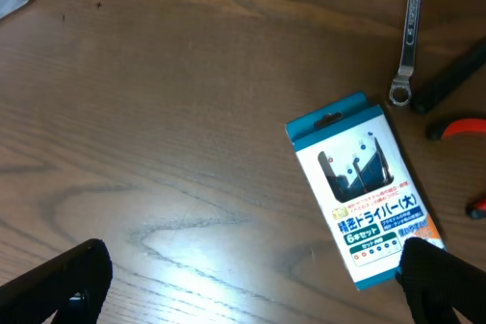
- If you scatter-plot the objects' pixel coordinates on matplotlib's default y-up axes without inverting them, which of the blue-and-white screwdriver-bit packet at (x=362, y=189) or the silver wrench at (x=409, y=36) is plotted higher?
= the blue-and-white screwdriver-bit packet
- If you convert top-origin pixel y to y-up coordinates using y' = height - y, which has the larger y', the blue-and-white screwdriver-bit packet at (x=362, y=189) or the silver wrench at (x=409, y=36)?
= the silver wrench
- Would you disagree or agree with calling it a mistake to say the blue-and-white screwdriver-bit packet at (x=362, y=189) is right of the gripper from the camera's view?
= disagree
